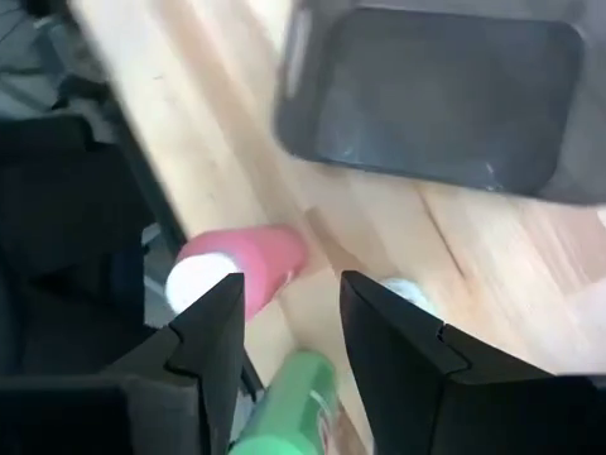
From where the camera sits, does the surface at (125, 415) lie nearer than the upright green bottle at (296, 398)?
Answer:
Yes.
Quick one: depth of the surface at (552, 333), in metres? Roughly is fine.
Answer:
Approximately 0.30 m.
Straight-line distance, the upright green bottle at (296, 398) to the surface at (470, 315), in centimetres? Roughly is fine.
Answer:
Approximately 15 cm.
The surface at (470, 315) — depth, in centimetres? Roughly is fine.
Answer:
Approximately 31 cm.
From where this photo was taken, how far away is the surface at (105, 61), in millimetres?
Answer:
Approximately 353 mm.
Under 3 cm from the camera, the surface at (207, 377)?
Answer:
No.
